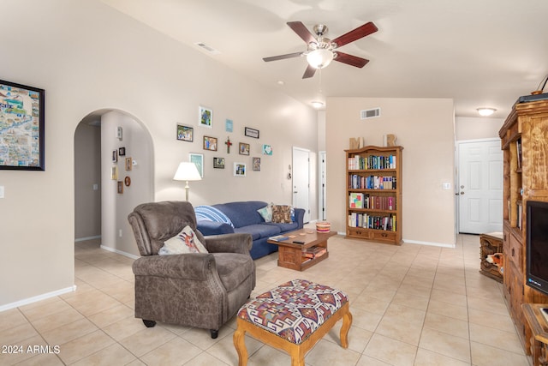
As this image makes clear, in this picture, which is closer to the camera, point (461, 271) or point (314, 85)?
point (461, 271)

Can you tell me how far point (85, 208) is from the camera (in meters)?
5.70

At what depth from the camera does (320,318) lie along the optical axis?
166 centimetres

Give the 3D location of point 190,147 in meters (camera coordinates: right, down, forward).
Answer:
(-1.30, -0.56, 4.37)

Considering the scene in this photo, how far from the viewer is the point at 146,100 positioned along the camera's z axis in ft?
12.5

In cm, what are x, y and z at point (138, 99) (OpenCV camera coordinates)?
(-179, -110, 370)

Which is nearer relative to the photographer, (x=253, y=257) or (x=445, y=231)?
(x=253, y=257)

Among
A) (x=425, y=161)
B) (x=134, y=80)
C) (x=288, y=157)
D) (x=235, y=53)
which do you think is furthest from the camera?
(x=288, y=157)

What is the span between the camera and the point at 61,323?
235cm

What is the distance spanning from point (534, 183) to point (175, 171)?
3.93 metres

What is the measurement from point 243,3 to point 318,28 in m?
0.85

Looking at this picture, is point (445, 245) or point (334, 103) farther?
point (334, 103)

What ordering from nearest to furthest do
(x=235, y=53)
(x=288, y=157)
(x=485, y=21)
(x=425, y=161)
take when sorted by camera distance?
(x=485, y=21), (x=235, y=53), (x=425, y=161), (x=288, y=157)

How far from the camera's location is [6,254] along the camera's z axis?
2609mm

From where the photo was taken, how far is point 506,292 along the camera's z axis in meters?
2.71

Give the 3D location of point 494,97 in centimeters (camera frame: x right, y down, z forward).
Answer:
(353, -137, 450)

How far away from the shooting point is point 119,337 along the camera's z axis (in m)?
2.12

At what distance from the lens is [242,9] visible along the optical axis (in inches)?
121

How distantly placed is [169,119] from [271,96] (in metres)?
2.63

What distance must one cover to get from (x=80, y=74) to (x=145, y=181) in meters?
1.54

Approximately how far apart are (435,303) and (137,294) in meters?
2.70

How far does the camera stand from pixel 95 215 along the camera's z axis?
588 cm

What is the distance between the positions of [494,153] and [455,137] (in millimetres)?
774
